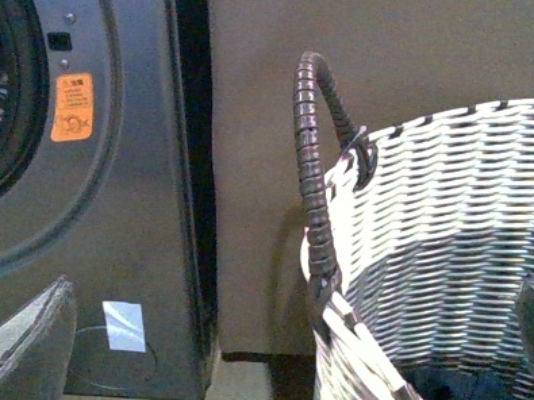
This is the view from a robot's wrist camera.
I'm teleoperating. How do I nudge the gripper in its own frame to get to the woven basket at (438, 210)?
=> 6.1 inches right; 7.2 inches down; 11.6 inches forward.
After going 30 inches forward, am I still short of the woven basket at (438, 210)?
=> No.
